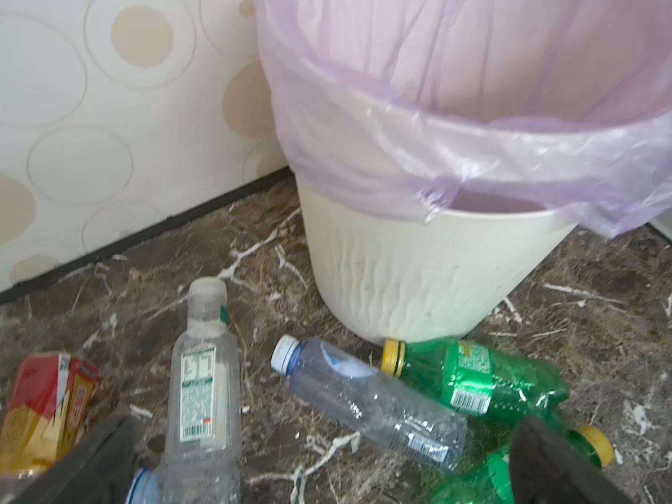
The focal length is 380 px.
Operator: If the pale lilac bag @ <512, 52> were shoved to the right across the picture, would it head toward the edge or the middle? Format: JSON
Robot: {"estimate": "the edge"}
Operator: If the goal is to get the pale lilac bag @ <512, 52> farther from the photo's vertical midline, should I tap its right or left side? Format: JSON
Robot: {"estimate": "left"}
